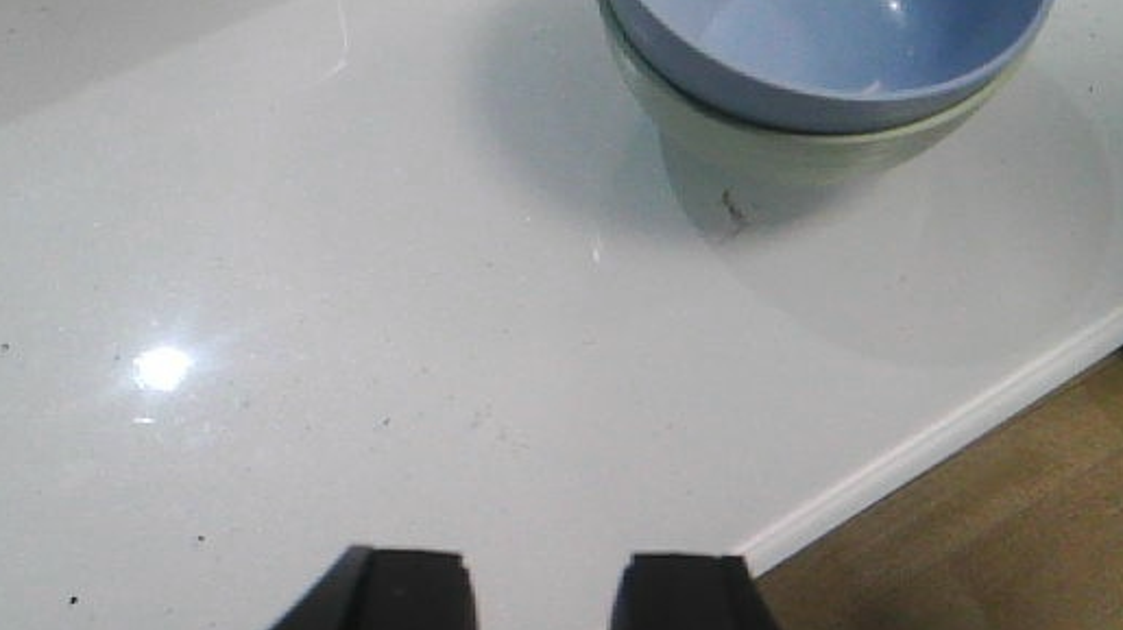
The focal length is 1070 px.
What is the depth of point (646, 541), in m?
0.308
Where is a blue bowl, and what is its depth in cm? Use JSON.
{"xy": [836, 20], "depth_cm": 36.5}
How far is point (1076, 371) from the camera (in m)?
0.331
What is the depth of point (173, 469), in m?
0.320
